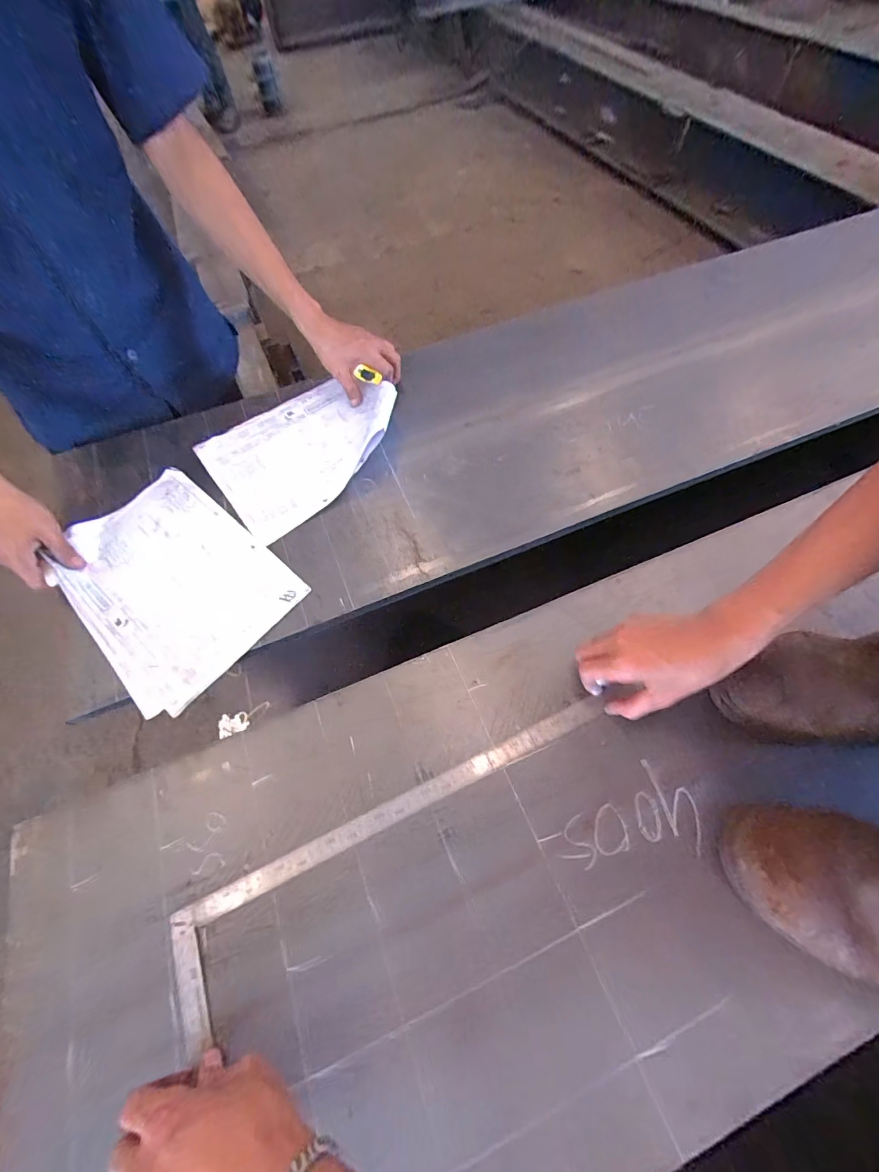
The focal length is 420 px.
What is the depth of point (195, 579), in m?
0.53
